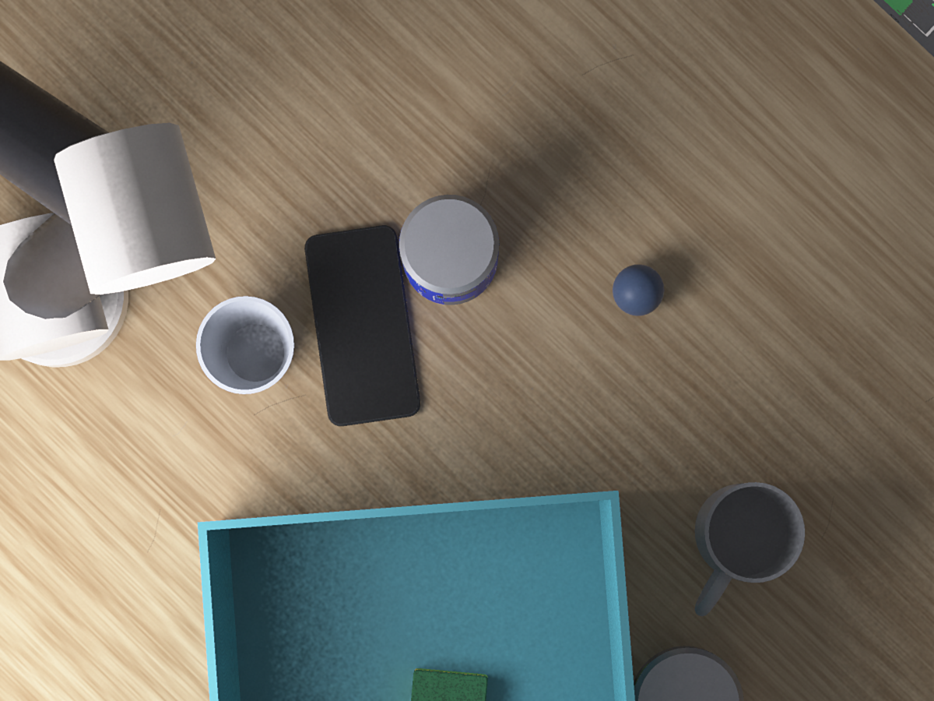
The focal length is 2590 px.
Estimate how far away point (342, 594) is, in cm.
200.5
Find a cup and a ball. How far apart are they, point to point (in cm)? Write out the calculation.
Cup: pixel (244, 345), depth ≈ 201.7 cm
Ball: pixel (638, 290), depth ≈ 198.3 cm
Gap across the image ≈ 30.7 cm
Depth gap = 201.7 − 198.3 = 3.4 cm
Total distance = √(gap across the image² + depth gap²) = √(30.7² + 3.4²) = 30.9 cm
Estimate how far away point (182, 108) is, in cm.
203.2
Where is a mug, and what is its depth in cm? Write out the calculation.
Position in the image: (746, 537)
Edge pixels: (698, 549), (802, 549)
Span in pixels = 802 − 698 = 104 px
Actual span ≈ 7.8 cm
Distance from the camera = focal length × actual span ÷ span in pixels = 2590 × 7.8 ÷ 104 = 194.2 cm
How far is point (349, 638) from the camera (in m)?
2.00
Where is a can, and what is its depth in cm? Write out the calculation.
Position in the image: (449, 249)
Edge pixels: (399, 250), (498, 250)
Span in pixels = 498 − 399 = 99 px
Actual span ≈ 7.3 cm
Distance from the camera = focal length × actual span ÷ span in pixels = 2590 × 7.3 ÷ 99 = 191.0 cm
